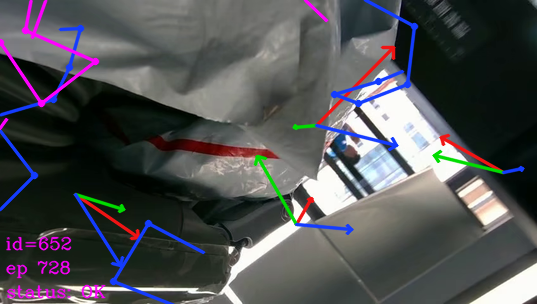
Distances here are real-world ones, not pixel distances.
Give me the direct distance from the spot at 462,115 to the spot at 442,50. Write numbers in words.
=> eight centimetres
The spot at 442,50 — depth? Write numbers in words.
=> thirty centimetres
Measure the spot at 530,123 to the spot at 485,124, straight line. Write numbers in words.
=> four centimetres
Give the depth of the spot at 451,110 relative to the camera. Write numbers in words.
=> thirty-one centimetres
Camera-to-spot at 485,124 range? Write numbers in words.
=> thirty centimetres
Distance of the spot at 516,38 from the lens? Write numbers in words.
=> twenty-nine centimetres
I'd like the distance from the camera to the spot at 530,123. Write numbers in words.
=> twenty-nine centimetres
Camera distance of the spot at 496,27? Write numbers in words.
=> twenty-nine centimetres
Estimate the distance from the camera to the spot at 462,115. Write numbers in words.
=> thirty-one centimetres
